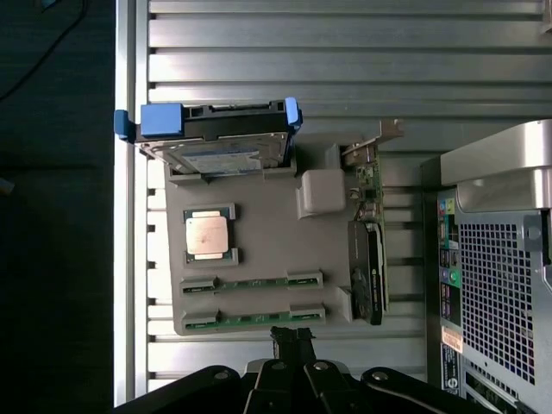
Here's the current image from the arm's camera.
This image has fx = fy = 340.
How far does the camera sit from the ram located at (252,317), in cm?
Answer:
35.0 cm
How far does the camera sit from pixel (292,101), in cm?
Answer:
21.2 cm
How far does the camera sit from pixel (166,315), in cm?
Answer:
36.9 cm
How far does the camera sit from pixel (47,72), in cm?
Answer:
125.2 cm
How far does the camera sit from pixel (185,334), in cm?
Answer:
36.4 cm
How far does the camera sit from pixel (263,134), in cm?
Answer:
22.4 cm
